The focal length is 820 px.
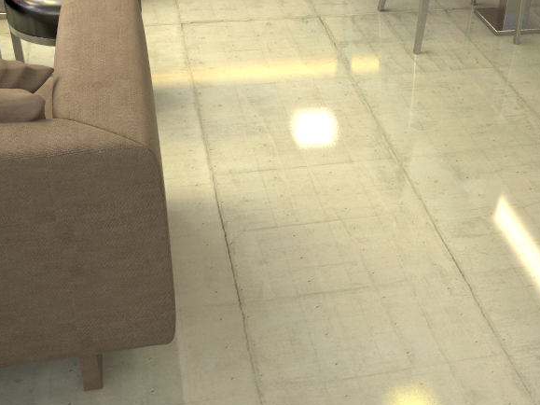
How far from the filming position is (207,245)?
7.39 ft

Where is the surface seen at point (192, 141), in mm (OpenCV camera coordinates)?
(-248, -198, 2698)

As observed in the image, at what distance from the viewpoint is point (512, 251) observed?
2.22 metres

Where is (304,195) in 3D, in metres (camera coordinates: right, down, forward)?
(0.10, -0.02, 2.44)

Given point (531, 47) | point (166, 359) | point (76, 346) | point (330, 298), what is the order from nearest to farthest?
point (76, 346) → point (166, 359) → point (330, 298) → point (531, 47)

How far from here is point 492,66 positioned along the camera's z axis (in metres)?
3.16

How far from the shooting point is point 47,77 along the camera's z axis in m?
1.70

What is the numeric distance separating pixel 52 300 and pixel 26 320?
68 mm

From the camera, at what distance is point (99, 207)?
1533 millimetres

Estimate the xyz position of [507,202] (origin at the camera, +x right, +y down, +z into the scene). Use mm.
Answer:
(708, 2, 2406)

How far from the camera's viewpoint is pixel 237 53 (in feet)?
10.6

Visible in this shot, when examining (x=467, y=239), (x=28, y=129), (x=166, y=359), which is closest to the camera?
(x=28, y=129)

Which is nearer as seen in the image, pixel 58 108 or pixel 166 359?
pixel 58 108

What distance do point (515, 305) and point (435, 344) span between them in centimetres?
26

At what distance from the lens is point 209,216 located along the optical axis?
2.36m

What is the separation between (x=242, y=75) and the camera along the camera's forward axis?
3.09 metres

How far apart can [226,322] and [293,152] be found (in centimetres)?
80

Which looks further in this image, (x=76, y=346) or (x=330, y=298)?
(x=330, y=298)

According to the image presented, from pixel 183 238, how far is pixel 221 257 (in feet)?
0.44

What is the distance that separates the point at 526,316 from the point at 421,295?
267mm

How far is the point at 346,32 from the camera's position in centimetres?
342

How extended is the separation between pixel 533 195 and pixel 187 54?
58.0 inches

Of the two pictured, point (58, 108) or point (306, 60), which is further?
point (306, 60)
